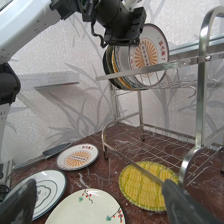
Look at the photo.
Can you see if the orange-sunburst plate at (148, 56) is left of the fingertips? no
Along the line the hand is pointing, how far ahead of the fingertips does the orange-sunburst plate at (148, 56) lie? 39.0 cm
